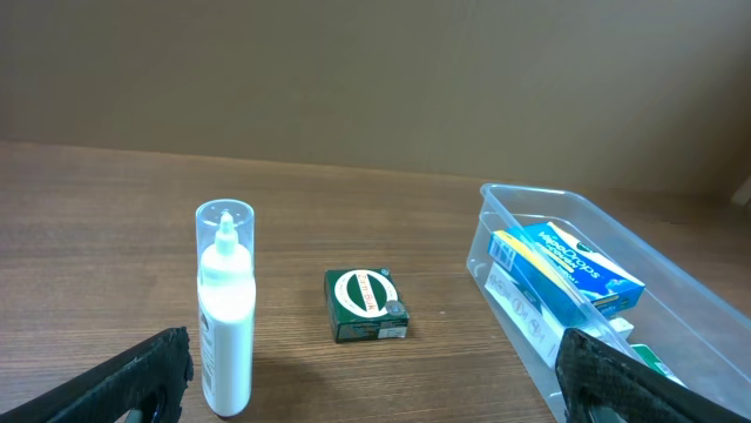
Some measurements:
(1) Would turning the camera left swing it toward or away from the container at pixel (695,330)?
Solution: away from
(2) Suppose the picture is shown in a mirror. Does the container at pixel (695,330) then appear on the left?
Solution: yes
